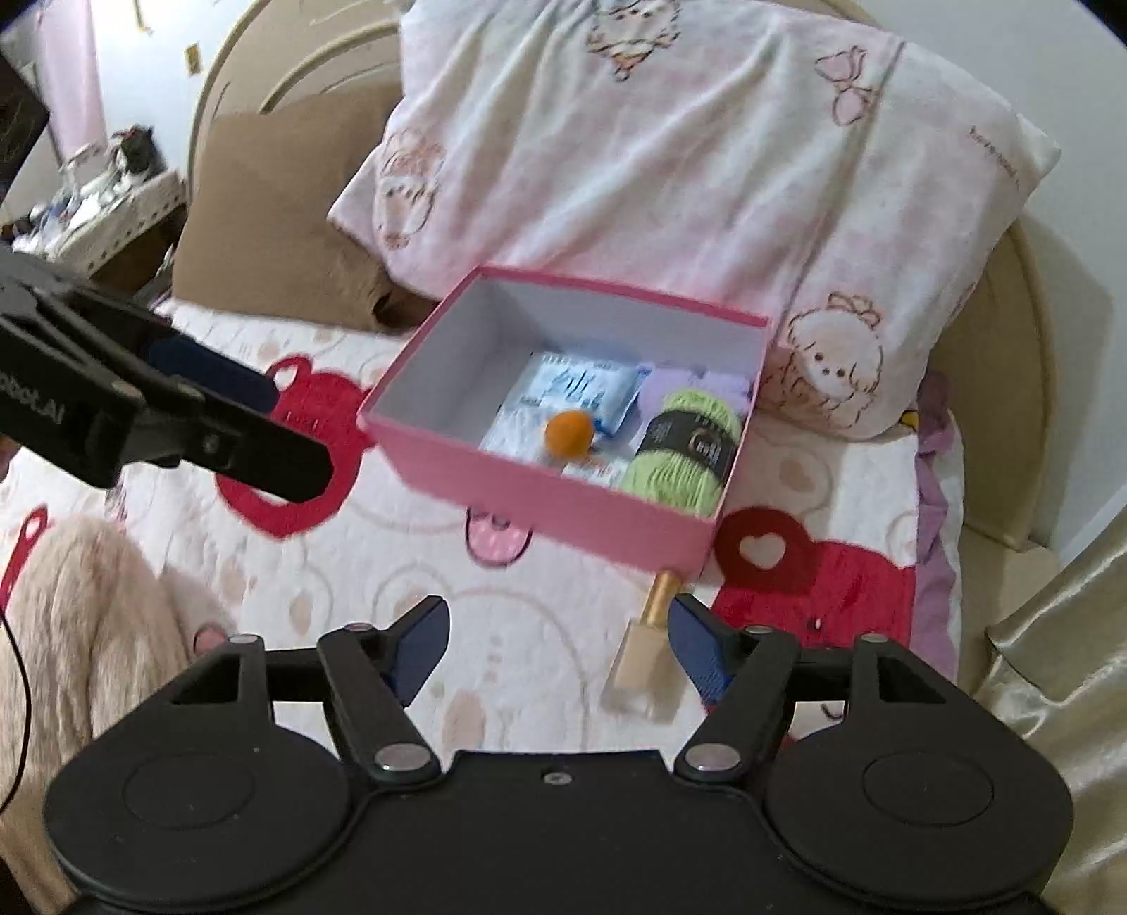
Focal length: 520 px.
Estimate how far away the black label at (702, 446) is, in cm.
39.0
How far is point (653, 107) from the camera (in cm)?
35.7
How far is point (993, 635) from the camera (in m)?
0.478
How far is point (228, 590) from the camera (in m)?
0.422
